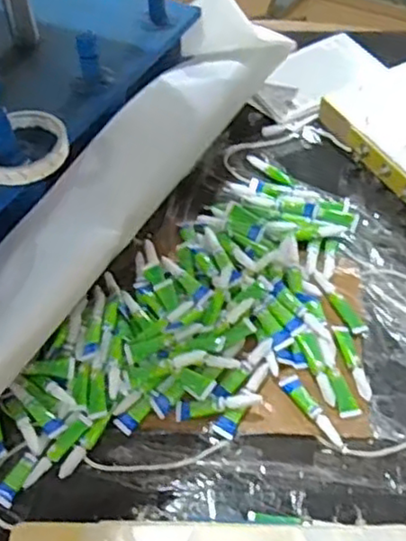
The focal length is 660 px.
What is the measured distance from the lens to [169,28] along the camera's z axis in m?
0.758

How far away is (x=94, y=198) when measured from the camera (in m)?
0.648

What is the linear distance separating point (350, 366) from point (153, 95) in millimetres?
347

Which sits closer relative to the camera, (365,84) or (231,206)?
(231,206)

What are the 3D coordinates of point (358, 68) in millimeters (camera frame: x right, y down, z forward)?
(208, -271, 930)

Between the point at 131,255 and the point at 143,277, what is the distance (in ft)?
0.136

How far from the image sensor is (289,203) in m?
0.780

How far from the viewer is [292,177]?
2.712ft

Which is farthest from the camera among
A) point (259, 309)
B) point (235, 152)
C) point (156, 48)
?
point (235, 152)

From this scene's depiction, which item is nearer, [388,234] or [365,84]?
[388,234]

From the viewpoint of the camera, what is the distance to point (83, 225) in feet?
2.085

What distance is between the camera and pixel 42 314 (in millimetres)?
601

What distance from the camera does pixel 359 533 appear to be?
522 mm

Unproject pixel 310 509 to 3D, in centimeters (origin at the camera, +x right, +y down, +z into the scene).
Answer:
(9.1, 20.6, 56.6)

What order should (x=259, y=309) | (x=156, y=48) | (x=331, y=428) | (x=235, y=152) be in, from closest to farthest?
1. (x=331, y=428)
2. (x=259, y=309)
3. (x=156, y=48)
4. (x=235, y=152)

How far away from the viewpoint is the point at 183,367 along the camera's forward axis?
0.629 metres

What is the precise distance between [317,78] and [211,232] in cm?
33.1

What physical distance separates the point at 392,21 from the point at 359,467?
194.1 centimetres

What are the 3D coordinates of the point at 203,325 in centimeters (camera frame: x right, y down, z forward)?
(-0.1, 5.5, 65.2)

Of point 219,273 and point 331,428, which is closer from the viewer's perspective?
point 331,428

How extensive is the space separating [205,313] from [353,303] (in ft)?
0.507

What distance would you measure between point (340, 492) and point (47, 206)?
1.236 feet

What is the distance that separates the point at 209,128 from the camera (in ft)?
2.559
